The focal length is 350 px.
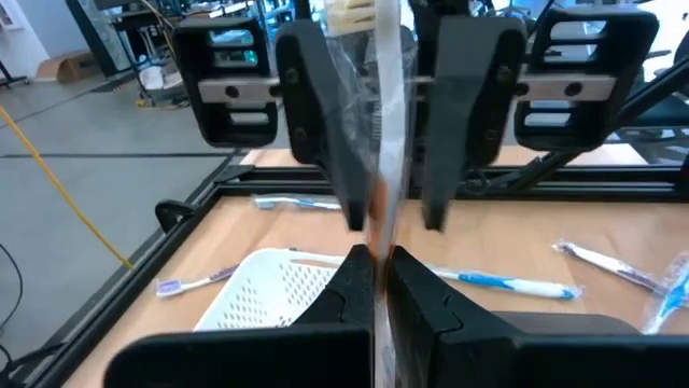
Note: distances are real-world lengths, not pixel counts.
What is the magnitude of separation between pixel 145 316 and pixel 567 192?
1.897 feet

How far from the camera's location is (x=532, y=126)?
158mm

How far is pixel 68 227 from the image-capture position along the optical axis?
6.991 ft

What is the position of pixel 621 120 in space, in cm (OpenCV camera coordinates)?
(34.4, -9.7, 43.2)

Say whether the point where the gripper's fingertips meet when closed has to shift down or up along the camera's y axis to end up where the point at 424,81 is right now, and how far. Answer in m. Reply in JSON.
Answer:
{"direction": "up", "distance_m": 0.065}

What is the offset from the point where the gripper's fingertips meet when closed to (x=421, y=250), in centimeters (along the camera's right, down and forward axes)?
(8.6, 5.0, 34.3)

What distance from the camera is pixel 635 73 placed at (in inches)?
5.10

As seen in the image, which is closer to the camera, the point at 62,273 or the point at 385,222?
the point at 385,222

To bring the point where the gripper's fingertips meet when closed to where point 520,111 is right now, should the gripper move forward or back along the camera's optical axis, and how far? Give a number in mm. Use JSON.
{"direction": "forward", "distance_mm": 47}

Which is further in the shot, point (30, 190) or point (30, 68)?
point (30, 68)

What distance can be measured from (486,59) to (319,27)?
2.25 inches

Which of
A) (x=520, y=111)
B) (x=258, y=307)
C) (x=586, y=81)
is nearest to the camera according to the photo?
(x=586, y=81)

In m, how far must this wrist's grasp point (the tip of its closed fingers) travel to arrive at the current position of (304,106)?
0.07

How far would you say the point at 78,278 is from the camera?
1.74m

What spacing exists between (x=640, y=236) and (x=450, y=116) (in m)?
0.46

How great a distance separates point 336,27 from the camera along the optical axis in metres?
0.11

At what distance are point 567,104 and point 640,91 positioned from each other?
370 millimetres

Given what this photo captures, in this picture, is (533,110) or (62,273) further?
(62,273)

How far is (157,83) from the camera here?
391.7cm

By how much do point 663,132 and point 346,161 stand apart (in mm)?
2034

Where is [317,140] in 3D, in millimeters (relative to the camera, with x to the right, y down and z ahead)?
(-12, -23, 144)

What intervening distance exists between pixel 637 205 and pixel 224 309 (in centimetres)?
53.6

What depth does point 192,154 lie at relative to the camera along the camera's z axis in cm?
277.8

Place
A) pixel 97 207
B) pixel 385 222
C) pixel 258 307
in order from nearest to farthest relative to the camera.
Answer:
pixel 385 222, pixel 258 307, pixel 97 207

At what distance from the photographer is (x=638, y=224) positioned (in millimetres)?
438

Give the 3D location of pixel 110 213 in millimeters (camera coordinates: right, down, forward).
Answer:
(-1504, 105, 2194)

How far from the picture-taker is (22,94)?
4946 mm
